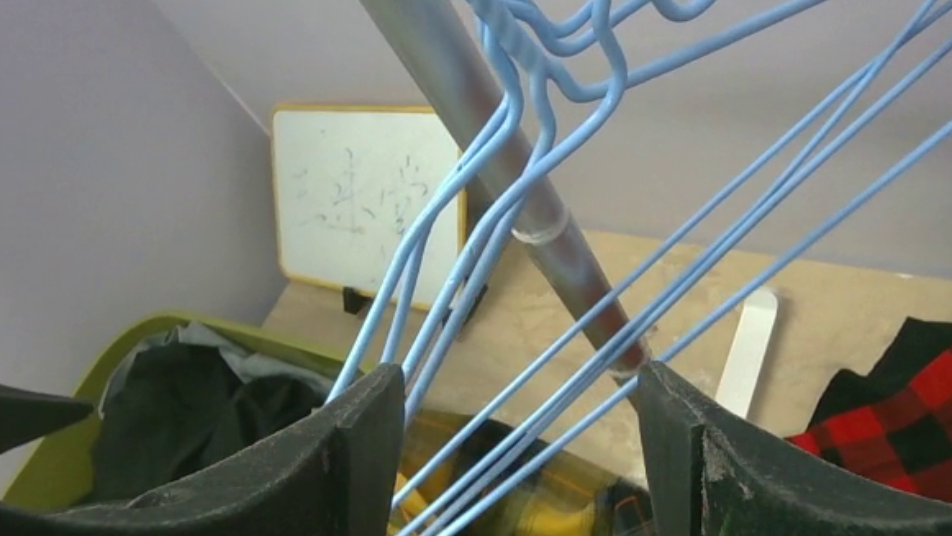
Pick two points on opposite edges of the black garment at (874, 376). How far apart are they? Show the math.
Actual size: about 13.8 cm
Edge pixels: (812, 426), (943, 323)
Size in pixels = sqrt((943 - 812)^2 + (426 - 323)^2) = 167 px
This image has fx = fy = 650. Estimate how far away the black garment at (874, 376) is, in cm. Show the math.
Depth = focal length * actual size / size in pixels = 650 * 13.8 / 167 = 53.7 cm
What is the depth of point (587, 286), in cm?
25.9
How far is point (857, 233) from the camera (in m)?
0.548
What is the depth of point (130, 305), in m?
0.730
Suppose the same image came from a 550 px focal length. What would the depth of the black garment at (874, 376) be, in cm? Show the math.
Depth = focal length * actual size / size in pixels = 550 * 13.8 / 167 = 45.4 cm
